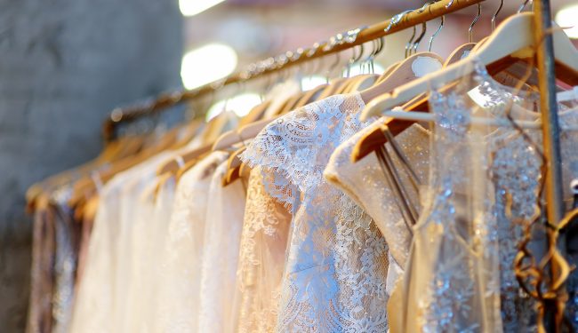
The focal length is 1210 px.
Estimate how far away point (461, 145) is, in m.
1.820
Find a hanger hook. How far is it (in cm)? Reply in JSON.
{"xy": [437, 32], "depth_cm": 211.2}
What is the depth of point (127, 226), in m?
2.644
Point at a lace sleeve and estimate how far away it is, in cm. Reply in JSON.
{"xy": [302, 145], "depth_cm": 203.2}
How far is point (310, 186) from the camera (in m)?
2.019
